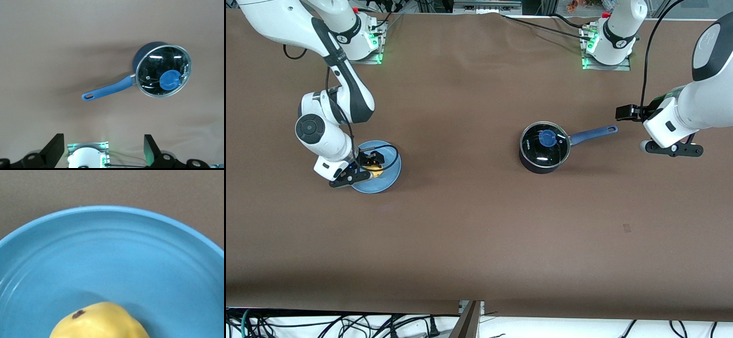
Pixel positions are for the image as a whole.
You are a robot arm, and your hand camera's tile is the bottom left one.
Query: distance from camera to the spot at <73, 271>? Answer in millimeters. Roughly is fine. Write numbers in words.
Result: One hundred eighty-seven millimetres.
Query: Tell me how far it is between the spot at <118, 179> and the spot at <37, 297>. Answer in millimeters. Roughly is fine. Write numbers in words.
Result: Ninety-one millimetres.
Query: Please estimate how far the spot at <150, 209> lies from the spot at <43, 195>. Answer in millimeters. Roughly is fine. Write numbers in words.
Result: Sixty-nine millimetres.
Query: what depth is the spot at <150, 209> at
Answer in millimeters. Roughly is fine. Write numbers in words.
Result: One hundred eighty-three millimetres.
